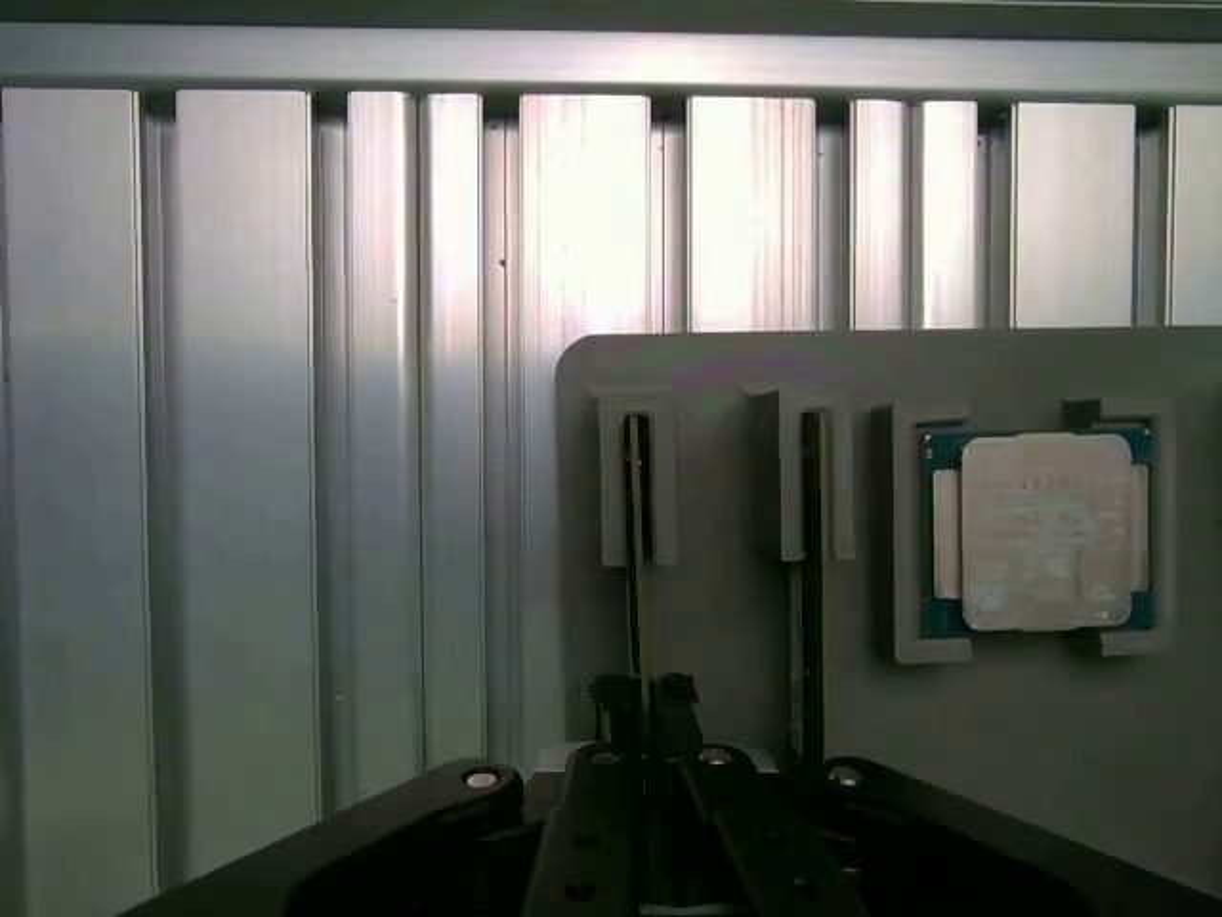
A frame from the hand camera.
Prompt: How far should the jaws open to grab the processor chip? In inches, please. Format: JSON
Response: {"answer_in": 1.6}

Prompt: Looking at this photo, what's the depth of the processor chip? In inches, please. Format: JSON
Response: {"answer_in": 6.4}

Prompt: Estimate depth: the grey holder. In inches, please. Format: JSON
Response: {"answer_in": 6.8}

